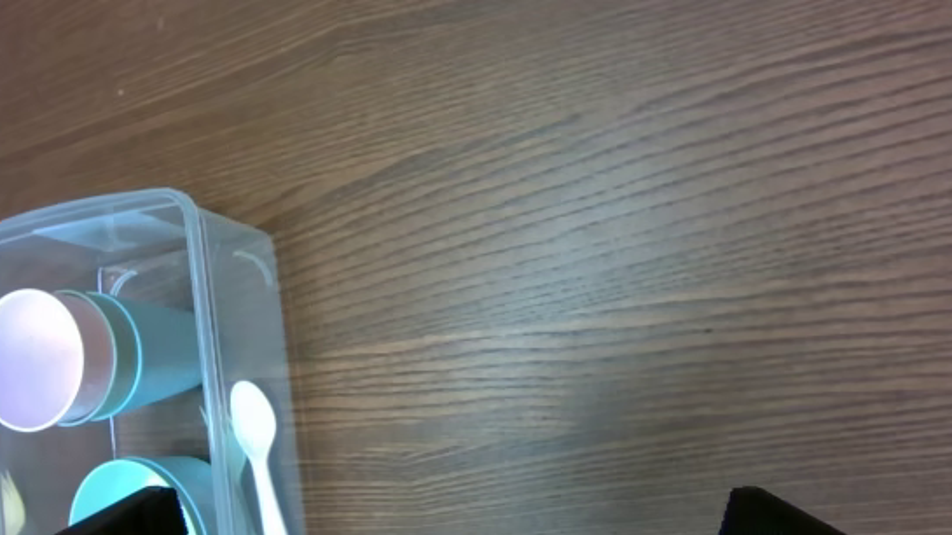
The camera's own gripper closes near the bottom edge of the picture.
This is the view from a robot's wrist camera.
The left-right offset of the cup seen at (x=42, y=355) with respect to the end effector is 213 mm left.
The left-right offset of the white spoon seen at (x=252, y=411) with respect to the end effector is 130 mm left.
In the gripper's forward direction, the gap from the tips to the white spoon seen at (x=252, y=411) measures 246 mm.
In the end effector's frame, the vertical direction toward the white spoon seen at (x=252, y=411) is down.
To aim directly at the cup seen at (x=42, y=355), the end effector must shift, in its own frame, down.
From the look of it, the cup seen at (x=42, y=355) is 296 mm from the camera.
